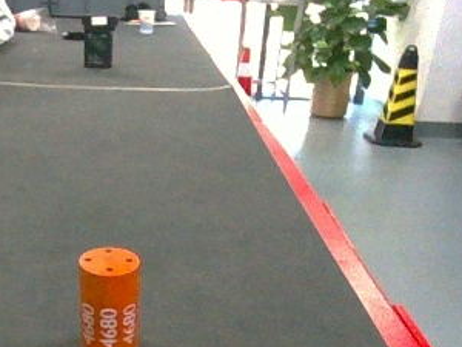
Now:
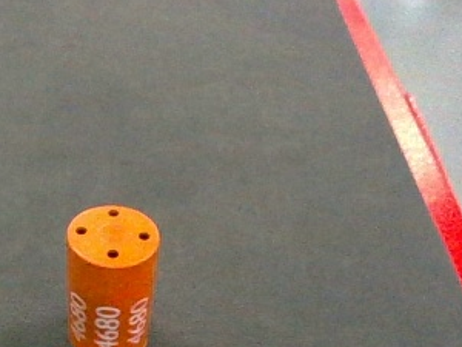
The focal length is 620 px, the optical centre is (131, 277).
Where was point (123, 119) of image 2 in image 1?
[110, 227]
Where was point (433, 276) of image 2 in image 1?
[344, 305]
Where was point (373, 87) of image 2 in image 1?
[298, 199]
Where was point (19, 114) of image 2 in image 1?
[31, 228]
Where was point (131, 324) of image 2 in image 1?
[125, 325]
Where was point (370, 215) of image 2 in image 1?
[297, 273]
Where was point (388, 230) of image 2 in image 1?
[311, 281]
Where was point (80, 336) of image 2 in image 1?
[90, 339]
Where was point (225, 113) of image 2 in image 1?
[187, 220]
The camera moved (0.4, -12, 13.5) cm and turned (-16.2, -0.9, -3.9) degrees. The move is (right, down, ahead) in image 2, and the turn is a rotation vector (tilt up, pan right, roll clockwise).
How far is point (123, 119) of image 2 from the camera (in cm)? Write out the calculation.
In image 1: (110, 227)
Lens distortion: small
With the camera's turn undone = (110, 227) rotated by (16.2, 0.9, 3.9) degrees = (129, 40)
Disparity in y = 40 - 119 = -79 px
Pixels from centre = 40 - 277 = -237 px
Depth = (focal length * move down - pixels from centre * move ahead) / disparity = (620 * (-12) - (-237) * 13.5) / (-79) = (-7440 - (-3199.5)) / (-79) = -4240.5 / (-79) = 53.7 cm
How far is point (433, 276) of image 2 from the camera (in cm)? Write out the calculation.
In image 1: (344, 305)
Lens distortion: small
With the camera's turn undone = (344, 305) rotated by (16.2, 0.9, 3.9) degrees = (364, 142)
Disparity in y = 142 - 276 = -134 px
Pixels from centre = 142 - 277 = -135 px
Depth = (focal length * move down - pixels from centre * move ahead) / disparity = (620 * (-12) - (-135) * 13.5) / (-134) = (-7440 - (-1822.5)) / (-134) = -5617.5 / (-134) = 41.9 cm
